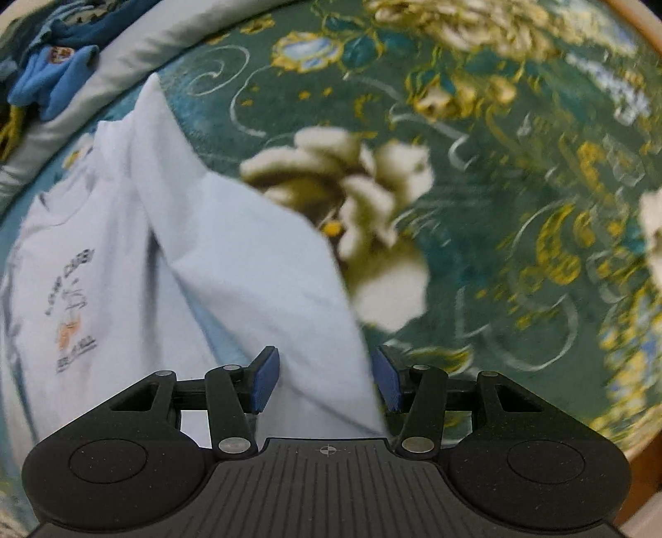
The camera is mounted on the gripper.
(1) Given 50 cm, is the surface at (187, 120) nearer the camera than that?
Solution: yep
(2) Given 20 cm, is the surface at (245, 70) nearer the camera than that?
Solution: nope
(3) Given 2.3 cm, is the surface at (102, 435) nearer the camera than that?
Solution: nope
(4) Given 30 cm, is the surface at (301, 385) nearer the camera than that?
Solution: yep
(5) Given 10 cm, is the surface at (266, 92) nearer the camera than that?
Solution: nope
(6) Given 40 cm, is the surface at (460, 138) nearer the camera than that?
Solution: yep
